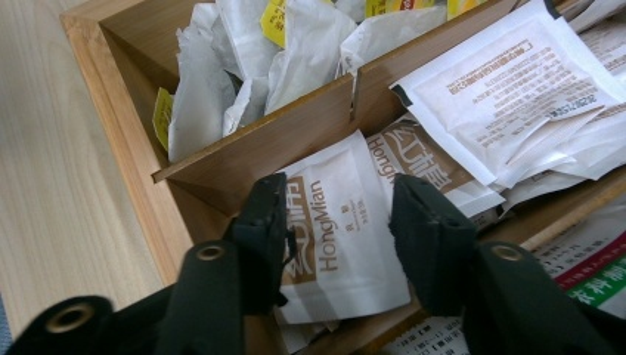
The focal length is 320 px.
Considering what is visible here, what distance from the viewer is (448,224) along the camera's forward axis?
6.8 centimetres

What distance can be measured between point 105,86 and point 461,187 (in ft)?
0.42

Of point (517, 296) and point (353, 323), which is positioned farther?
point (353, 323)

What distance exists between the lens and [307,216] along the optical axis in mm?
121

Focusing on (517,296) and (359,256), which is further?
(359,256)

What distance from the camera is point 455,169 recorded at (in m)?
0.11

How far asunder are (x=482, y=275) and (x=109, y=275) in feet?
0.58

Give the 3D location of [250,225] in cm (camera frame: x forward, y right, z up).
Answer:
(7.1, -1.4, -1.1)

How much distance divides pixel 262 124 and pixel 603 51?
0.14 metres

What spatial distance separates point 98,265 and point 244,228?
142 millimetres

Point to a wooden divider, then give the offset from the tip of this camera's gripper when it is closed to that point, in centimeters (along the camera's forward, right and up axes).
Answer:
(296,141), offset (0.9, -1.5, 2.0)

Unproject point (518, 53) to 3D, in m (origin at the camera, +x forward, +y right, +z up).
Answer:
(0.118, 0.077, 0.046)

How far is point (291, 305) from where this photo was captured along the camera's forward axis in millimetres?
108

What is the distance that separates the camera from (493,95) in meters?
0.12

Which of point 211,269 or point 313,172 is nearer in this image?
point 211,269

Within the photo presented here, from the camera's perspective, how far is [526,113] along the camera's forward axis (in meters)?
0.11

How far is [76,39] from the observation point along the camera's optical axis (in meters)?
0.12

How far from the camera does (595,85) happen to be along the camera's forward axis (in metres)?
0.11
